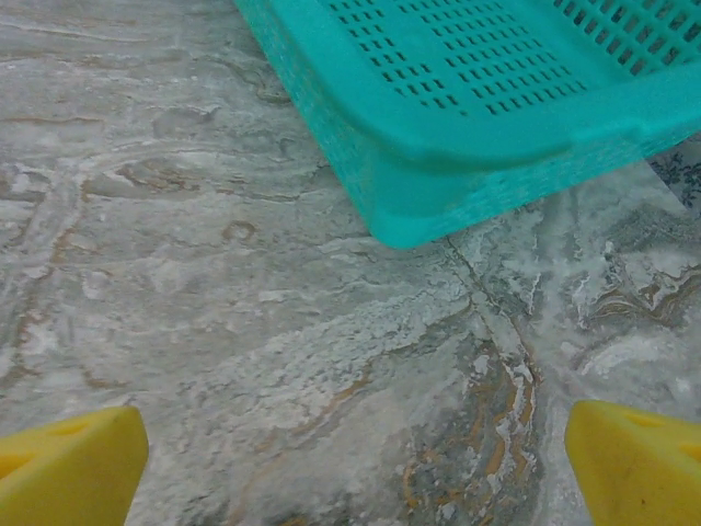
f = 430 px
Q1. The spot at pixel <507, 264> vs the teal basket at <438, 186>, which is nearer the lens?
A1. the teal basket at <438, 186>

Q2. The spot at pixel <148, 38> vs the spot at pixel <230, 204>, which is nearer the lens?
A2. the spot at pixel <230, 204>

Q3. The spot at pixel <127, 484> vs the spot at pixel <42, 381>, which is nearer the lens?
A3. the spot at pixel <127, 484>

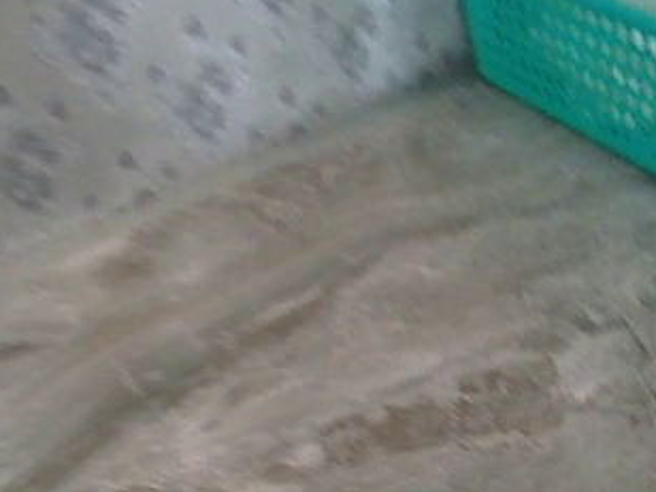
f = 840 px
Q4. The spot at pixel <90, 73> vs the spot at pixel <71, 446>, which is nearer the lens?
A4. the spot at pixel <71, 446>

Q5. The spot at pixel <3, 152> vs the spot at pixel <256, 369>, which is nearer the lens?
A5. the spot at pixel <256, 369>

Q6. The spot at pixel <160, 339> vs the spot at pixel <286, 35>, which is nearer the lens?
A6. the spot at pixel <160, 339>

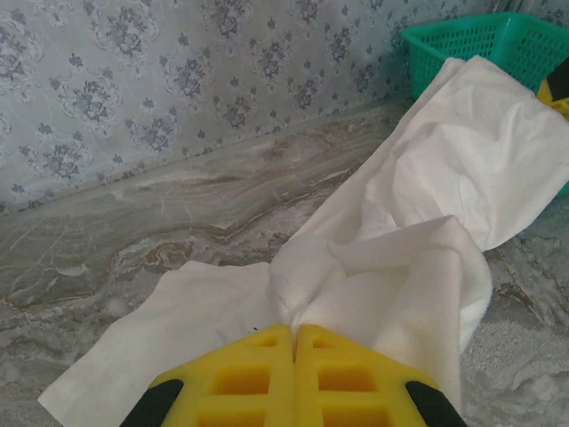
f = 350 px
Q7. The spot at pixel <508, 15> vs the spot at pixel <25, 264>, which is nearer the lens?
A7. the spot at pixel <25, 264>

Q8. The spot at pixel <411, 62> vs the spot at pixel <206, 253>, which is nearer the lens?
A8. the spot at pixel <206, 253>

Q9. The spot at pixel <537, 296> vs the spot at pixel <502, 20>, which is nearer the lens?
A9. the spot at pixel <537, 296>

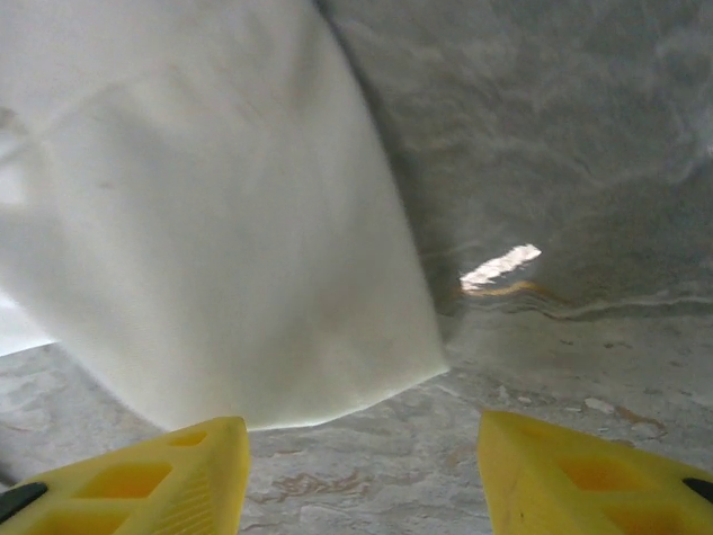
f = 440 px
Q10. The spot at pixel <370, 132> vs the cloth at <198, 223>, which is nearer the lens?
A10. the spot at pixel <370, 132>

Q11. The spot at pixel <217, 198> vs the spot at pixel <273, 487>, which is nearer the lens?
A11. the spot at pixel <217, 198>

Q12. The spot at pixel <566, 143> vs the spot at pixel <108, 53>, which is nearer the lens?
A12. the spot at pixel <566, 143>

